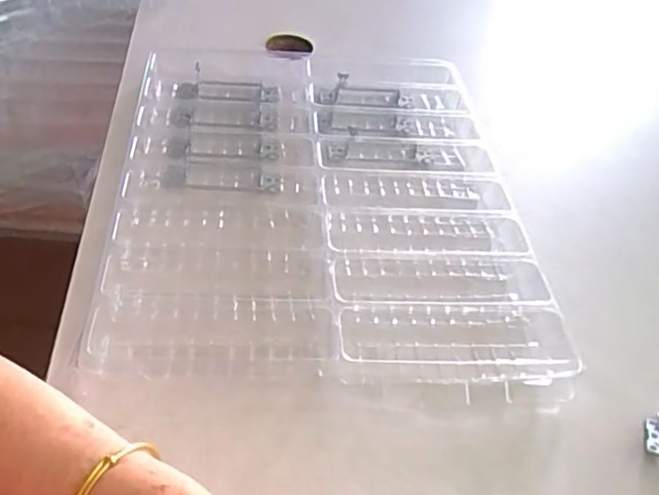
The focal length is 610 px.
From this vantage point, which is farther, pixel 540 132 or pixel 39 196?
pixel 540 132

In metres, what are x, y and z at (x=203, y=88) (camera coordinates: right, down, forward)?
(-0.140, -0.174, 0.681)

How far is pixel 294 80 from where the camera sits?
0.68m

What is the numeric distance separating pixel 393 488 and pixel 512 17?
3.159 feet

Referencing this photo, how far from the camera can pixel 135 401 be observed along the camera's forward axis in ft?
1.28

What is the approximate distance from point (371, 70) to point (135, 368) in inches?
16.95

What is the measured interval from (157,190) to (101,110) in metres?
0.26

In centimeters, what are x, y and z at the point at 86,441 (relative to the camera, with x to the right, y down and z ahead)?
(-12.5, 10.0, 29.7)

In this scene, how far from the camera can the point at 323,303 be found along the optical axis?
433 mm

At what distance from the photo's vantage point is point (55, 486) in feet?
0.91

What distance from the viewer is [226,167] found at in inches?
23.03

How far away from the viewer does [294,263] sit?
0.49m

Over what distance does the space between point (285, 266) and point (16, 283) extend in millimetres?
580

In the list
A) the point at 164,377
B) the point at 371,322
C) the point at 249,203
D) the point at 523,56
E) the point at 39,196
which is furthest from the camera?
the point at 523,56

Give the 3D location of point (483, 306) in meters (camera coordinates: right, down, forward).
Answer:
(0.116, 0.046, 0.464)

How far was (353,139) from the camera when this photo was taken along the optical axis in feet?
1.95

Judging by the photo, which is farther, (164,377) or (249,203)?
(249,203)

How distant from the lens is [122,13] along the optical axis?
0.82 meters

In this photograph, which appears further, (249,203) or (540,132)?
(540,132)

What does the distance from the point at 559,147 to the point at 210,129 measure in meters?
0.81

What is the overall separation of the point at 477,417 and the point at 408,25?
744 mm

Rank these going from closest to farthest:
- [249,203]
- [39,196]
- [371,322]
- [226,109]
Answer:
[371,322]
[249,203]
[226,109]
[39,196]

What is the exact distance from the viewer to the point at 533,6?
43.73 inches
